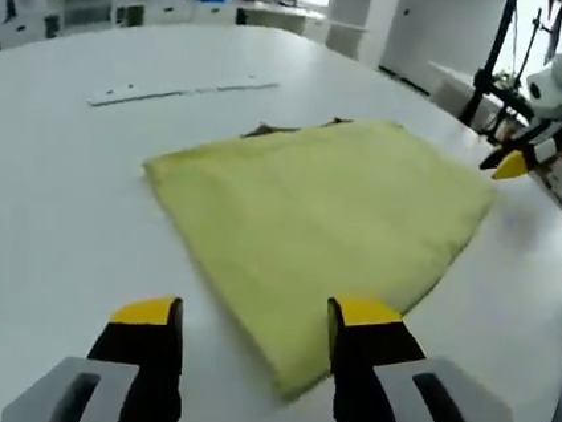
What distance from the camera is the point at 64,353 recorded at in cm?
10.0

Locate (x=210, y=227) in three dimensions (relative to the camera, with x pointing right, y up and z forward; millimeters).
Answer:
(-47, -11, 183)

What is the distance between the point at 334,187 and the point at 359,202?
2.6 centimetres

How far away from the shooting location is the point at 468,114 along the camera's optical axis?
27.78 inches

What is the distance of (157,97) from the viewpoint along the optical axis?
12.35 inches

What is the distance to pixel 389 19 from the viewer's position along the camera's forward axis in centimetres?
349.8

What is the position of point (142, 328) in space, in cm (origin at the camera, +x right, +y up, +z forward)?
(-4.5, -4.1, 8.0)

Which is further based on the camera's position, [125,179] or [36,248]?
[125,179]

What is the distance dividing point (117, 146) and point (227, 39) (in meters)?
0.56

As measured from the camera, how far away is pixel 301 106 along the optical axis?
0.38m

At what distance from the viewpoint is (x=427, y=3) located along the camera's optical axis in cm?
331.3

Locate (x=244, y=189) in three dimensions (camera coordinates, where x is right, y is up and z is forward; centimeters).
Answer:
(-2.8, 1.7, 21.6)

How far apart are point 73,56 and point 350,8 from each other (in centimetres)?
435.7

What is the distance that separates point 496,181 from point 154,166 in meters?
0.50

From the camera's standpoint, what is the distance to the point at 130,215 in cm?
17.9

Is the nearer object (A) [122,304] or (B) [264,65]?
(A) [122,304]

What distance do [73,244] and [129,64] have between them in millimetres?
385

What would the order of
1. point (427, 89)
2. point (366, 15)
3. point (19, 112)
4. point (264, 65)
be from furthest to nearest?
point (427, 89) > point (366, 15) > point (264, 65) > point (19, 112)

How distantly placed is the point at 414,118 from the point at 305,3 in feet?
17.72

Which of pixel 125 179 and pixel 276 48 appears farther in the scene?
pixel 276 48

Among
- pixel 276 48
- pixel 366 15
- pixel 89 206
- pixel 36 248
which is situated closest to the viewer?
pixel 36 248

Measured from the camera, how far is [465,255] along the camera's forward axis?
226 mm

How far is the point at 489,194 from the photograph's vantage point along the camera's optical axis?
328mm
